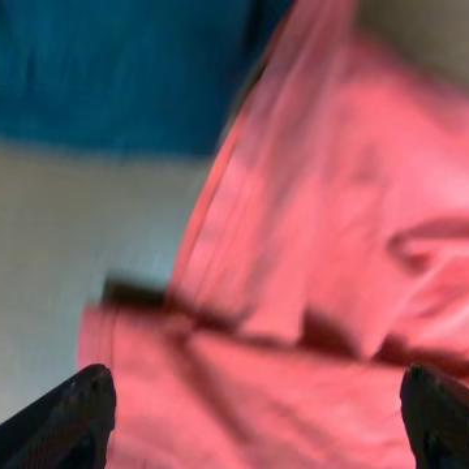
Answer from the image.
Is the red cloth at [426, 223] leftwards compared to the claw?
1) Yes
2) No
2)
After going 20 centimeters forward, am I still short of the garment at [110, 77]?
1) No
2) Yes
1)
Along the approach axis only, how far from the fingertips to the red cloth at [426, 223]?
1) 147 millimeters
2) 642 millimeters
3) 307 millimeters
1)
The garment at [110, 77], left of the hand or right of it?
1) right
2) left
2)
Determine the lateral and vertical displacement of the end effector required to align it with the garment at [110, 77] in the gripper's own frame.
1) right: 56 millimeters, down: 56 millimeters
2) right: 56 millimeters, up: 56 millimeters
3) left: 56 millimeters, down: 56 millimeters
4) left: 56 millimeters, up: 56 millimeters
4)
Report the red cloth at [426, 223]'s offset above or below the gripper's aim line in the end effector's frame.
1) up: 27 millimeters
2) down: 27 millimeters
2)
